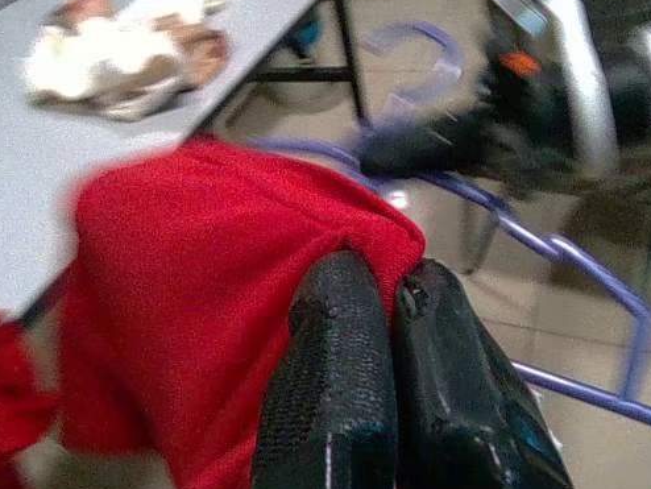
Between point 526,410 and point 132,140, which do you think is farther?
point 132,140

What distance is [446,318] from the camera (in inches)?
2.80

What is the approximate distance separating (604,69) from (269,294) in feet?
0.639

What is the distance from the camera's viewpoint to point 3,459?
0.331 m

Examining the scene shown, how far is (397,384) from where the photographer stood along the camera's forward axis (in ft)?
0.225

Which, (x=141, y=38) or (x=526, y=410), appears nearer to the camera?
(x=526, y=410)

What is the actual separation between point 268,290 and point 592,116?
0.177 meters

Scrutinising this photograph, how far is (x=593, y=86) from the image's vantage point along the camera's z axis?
0.223m

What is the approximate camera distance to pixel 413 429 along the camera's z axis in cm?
6.2

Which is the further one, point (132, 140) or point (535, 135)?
point (132, 140)

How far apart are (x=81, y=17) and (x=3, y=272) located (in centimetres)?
41.7

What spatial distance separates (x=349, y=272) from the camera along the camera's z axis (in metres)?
0.078

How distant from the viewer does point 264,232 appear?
12.7 cm

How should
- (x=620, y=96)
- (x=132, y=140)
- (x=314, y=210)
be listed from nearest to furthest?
(x=314, y=210)
(x=620, y=96)
(x=132, y=140)

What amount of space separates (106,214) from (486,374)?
0.207 m

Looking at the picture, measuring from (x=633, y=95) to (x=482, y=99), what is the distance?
6.3cm

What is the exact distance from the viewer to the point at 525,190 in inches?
9.96

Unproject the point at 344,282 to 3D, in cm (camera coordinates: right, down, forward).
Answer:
(0.3, 0.5, 7.5)

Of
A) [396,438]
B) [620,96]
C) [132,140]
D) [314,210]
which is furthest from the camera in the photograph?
[132,140]

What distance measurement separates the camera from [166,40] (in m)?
0.549

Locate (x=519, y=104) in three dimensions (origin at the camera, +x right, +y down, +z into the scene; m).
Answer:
(0.088, -0.063, 0.237)

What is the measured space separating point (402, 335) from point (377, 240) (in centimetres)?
2.4

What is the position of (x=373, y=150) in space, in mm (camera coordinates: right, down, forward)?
(25, -48, 272)
